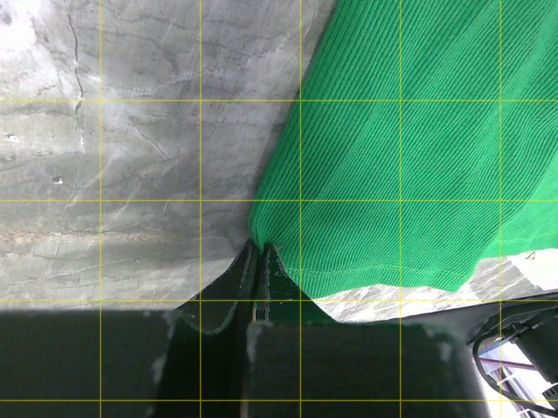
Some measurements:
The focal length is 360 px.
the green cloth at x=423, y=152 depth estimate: 14.5cm
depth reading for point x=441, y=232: 18.5cm
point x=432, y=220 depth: 17.6cm
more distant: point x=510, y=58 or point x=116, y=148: point x=510, y=58
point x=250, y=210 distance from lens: 13.5cm
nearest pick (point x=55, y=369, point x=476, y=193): point x=55, y=369
